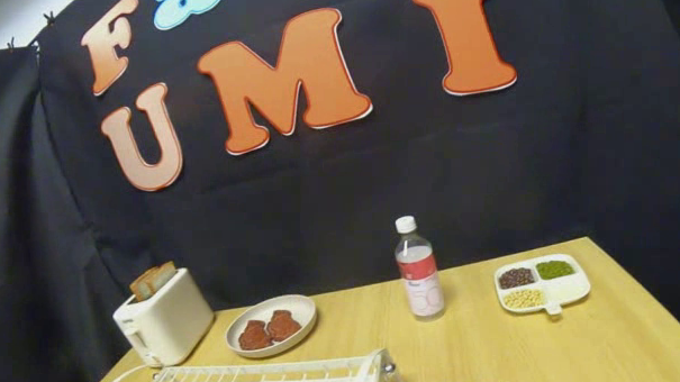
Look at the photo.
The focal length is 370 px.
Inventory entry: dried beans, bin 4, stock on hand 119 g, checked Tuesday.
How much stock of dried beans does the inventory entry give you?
119 g on hand
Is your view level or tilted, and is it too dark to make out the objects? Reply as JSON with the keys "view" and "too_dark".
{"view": "tilted", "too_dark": false}
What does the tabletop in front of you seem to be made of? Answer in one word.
Wood
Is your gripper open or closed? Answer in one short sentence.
I can't tell, because my gripper's jaws aren't clearly in view.
Compared with the bottle at pixel (419, 271), is the white toaster at pixel (163, 318) closer to the camera?
No.
